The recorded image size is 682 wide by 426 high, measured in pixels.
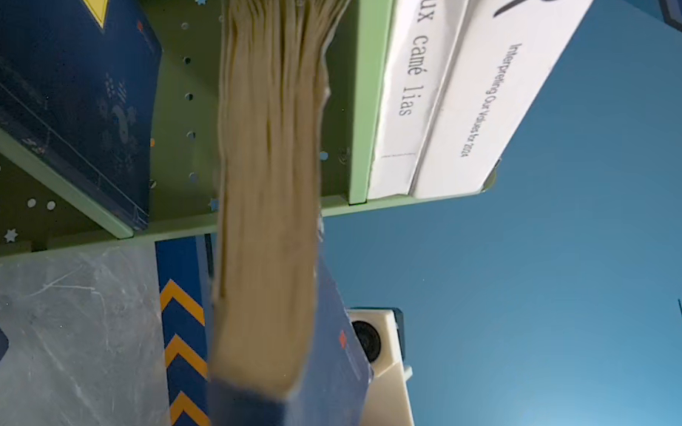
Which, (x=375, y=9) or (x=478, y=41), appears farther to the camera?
(x=478, y=41)

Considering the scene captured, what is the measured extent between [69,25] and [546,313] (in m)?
0.752

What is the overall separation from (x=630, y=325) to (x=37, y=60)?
2.747 feet

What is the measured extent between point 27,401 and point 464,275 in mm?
618

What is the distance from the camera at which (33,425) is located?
36.3 cm

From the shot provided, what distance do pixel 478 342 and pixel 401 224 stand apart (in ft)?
0.643

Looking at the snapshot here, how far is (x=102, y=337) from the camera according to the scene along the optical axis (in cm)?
50.1

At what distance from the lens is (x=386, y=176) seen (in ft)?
0.939

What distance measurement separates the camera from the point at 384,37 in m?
0.174

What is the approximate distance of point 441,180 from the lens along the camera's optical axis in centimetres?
29.7

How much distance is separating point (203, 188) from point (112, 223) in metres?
0.067

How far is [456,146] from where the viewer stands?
0.857 feet

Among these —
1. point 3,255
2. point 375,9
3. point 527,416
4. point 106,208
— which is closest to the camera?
point 375,9

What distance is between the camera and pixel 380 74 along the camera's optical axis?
194 mm

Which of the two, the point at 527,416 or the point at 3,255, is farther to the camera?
the point at 527,416

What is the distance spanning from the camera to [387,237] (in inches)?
31.72

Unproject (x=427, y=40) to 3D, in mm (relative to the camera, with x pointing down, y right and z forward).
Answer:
(-58, 29, 184)

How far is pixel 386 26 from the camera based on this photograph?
0.554ft

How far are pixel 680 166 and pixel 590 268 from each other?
0.193m

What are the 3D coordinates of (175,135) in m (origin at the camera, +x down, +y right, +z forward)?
(-0.052, -0.120, 0.339)

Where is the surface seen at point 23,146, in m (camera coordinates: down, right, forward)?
(-0.026, -0.133, 0.187)

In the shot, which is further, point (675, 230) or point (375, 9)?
point (675, 230)

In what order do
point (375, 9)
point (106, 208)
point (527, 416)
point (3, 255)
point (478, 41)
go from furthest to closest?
point (527, 416)
point (3, 255)
point (106, 208)
point (478, 41)
point (375, 9)
